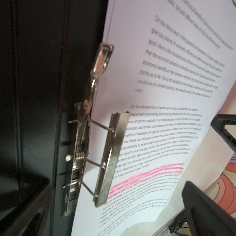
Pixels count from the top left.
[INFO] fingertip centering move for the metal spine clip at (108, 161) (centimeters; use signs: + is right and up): [-0.3, +2.7]
